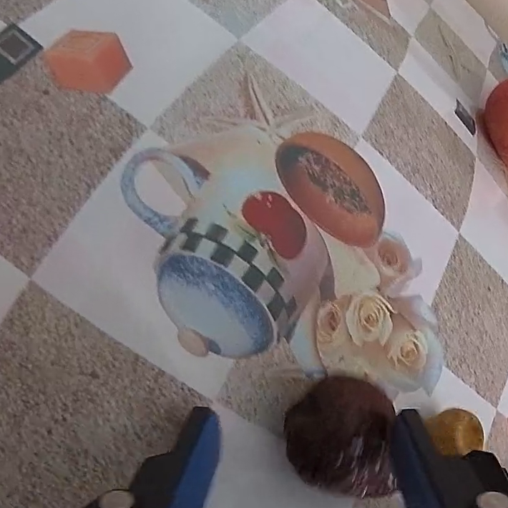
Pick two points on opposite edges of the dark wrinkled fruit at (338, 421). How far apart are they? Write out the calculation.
Physical span ≈ 3.6 cm
Endpoints: (338, 376), (340, 493)
Span in the image = √((340 − 338)² + (493 − 376)²) = 117 px
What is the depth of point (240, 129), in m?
0.149
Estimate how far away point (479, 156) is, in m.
0.232
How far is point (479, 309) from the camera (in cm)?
20.2
